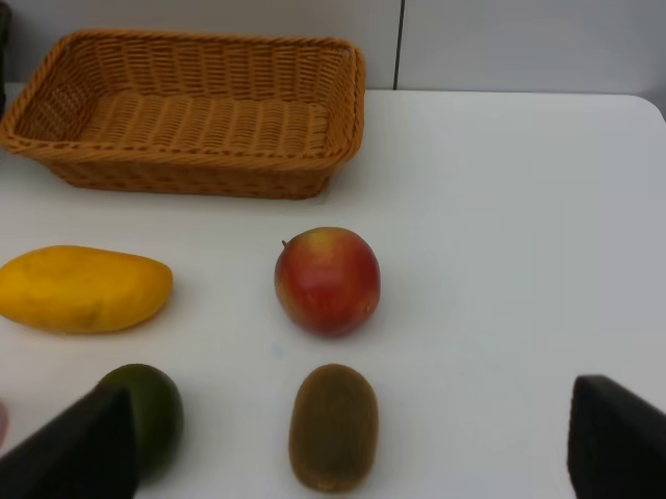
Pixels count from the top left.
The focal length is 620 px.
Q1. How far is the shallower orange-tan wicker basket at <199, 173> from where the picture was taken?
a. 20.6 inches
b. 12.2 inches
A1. a.

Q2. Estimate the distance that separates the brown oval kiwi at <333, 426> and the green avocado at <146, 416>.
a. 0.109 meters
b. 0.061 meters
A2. a.

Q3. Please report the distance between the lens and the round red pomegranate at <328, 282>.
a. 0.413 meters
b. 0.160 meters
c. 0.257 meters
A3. a.

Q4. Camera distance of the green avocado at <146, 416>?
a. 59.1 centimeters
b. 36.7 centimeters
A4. b.

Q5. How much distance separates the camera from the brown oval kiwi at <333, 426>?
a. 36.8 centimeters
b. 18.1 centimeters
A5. a.

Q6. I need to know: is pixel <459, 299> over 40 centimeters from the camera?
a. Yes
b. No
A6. a.

